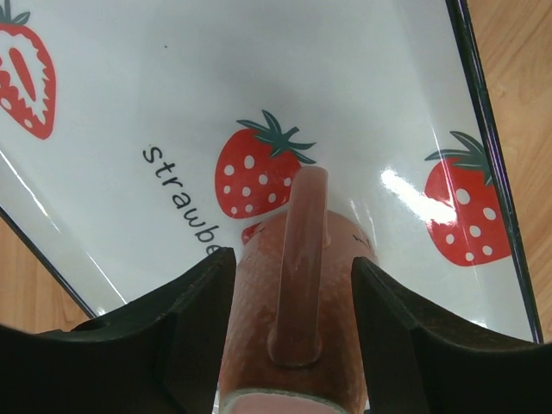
Find the depth of the point at (x=402, y=39). In mm, please. Digits only.
161
How far is the point at (x=266, y=166) from me, looking through this camera in mm? Digits only.
200
Depth to the point at (x=213, y=189), please. In mm, please. Digits only.
212
Compare the depth of the point at (x=198, y=304) and the point at (x=521, y=162). Which is farther?
point at (x=521, y=162)
Please tell me the depth of the point at (x=191, y=313) as seen from the camera. In mm, please. Digits only.
92
